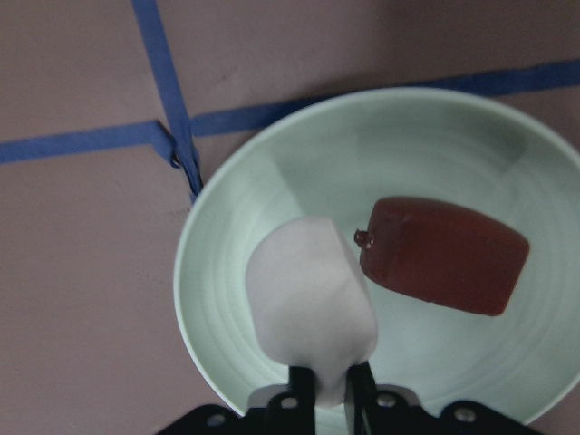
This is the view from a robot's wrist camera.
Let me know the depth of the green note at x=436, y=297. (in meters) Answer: I don't see a green note.
Between the surface at x=431, y=333 and the surface at x=143, y=260, how far is it? (in meters) Answer: About 0.156 m, straight-line.
Find a pale green plate and give the pixel. Answer: x=272, y=209
